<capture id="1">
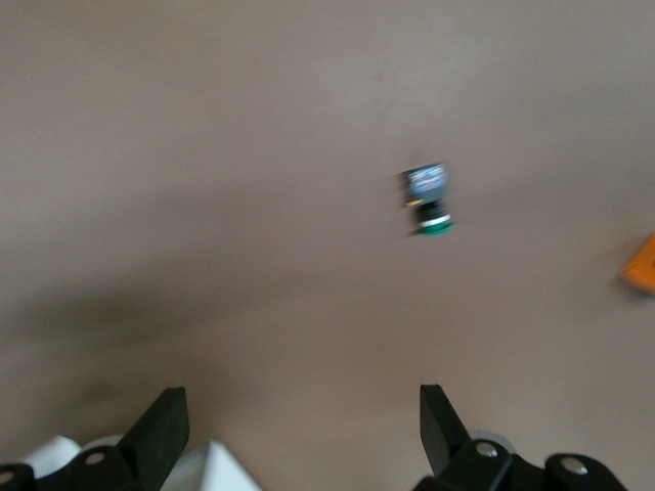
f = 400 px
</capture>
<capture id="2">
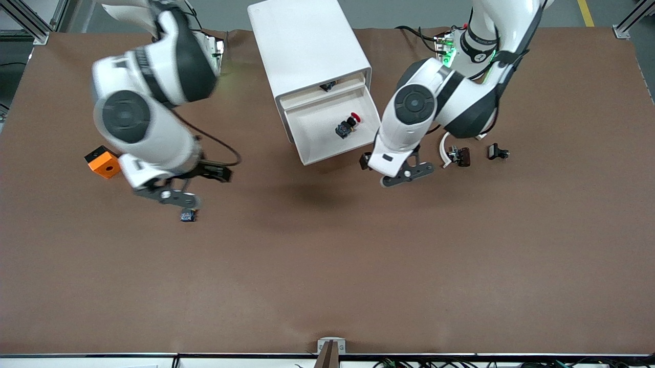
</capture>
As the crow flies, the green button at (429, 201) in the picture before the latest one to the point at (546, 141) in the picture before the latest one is 16.9cm.
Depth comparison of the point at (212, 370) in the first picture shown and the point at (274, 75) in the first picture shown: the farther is the point at (212, 370) in the first picture shown.
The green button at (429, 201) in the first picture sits 44.7cm from the camera.
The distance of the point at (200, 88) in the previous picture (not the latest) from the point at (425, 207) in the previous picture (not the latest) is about 27.8cm.
